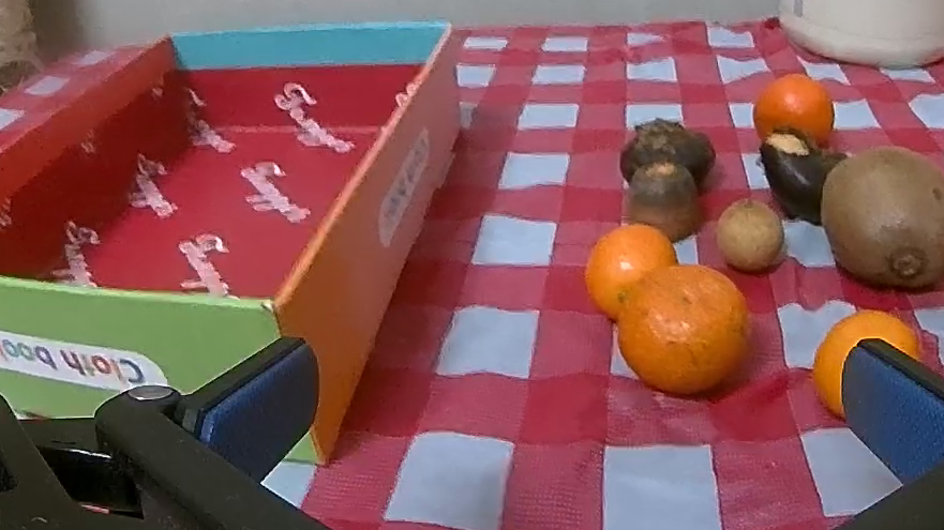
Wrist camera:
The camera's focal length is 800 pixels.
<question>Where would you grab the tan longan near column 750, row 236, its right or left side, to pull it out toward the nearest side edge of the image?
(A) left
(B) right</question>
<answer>B</answer>
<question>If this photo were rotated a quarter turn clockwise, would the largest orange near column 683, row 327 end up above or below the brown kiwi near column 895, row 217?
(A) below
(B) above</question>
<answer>B</answer>
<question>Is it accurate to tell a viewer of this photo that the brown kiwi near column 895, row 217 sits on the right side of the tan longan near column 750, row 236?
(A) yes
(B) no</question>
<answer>A</answer>
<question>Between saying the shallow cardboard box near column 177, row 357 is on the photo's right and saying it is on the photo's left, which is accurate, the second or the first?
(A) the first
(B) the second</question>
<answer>B</answer>
